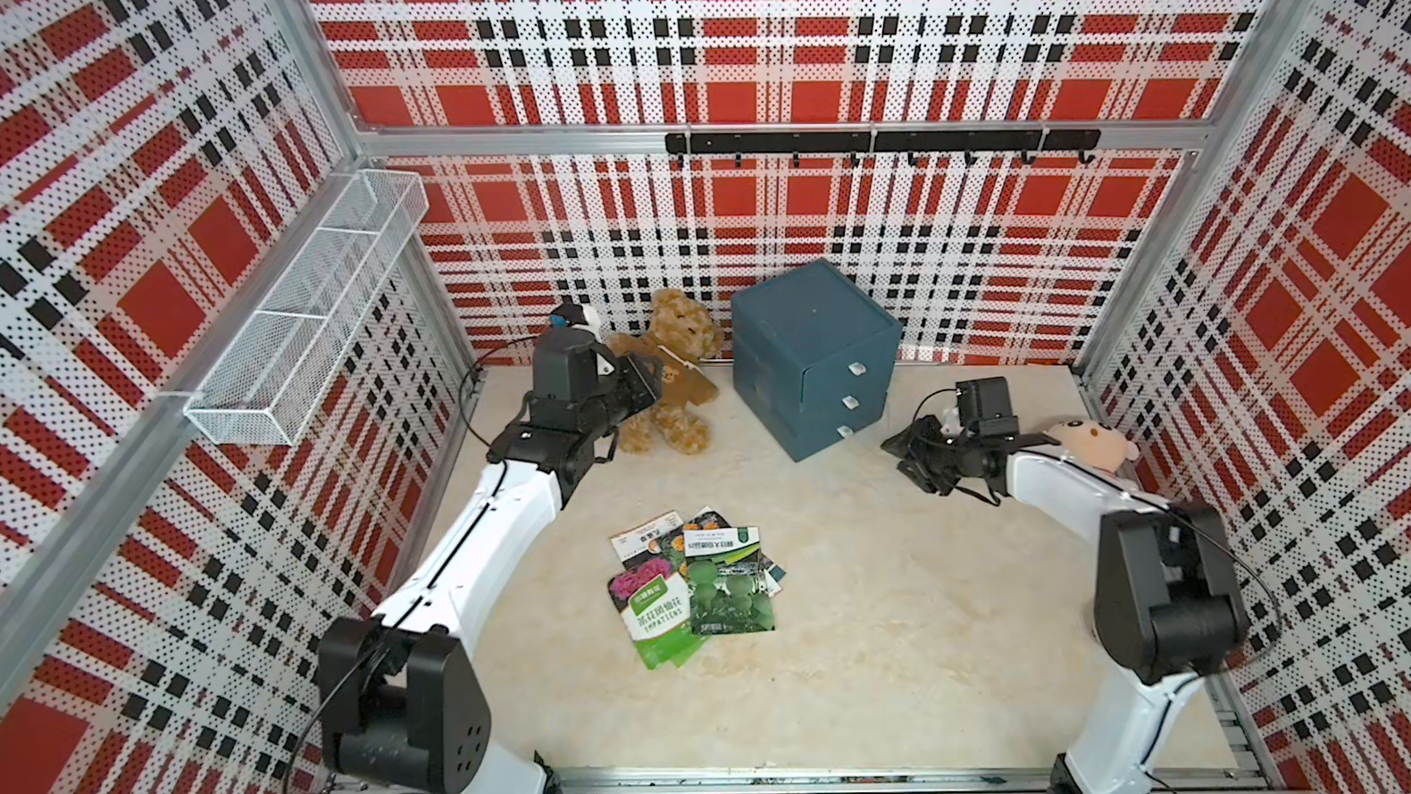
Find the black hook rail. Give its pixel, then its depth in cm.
(1085, 143), 90.9 cm
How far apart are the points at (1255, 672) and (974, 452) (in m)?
0.530
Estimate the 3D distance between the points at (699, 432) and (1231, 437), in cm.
77.9
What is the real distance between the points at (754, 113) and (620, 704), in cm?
81.7
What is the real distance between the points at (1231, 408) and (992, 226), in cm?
43.7
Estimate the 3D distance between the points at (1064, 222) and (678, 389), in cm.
69.0
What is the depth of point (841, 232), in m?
1.078
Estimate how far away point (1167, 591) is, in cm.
51.2
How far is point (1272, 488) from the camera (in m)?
0.846
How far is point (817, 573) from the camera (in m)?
0.974
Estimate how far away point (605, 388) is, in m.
0.719
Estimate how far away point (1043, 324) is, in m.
1.215
